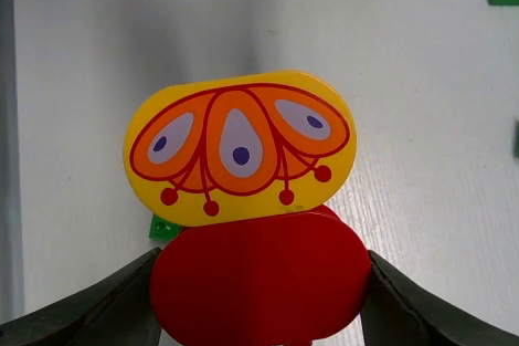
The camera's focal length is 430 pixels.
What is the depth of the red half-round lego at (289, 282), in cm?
12.1
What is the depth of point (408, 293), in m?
0.104
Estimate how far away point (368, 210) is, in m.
0.315
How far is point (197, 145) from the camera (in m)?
0.115
